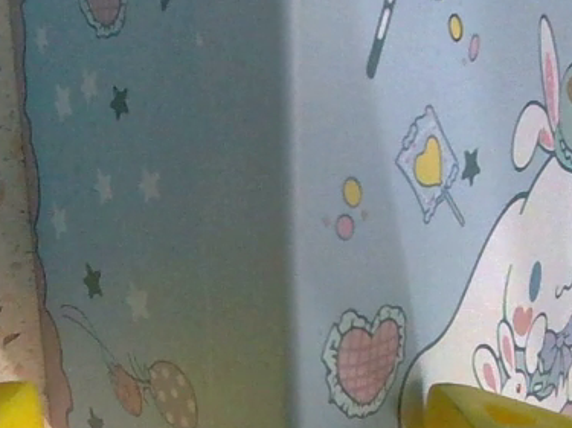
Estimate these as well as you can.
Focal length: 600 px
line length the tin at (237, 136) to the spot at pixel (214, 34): 1.2cm
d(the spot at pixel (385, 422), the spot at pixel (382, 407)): 0.3cm
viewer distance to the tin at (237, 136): 6.8cm
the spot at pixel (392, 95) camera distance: 7.5cm
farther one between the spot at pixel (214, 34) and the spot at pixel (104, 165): The spot at pixel (104, 165)
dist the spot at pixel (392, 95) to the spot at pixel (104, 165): 4.5cm
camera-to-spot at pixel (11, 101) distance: 11.2cm
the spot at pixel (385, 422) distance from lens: 8.5cm
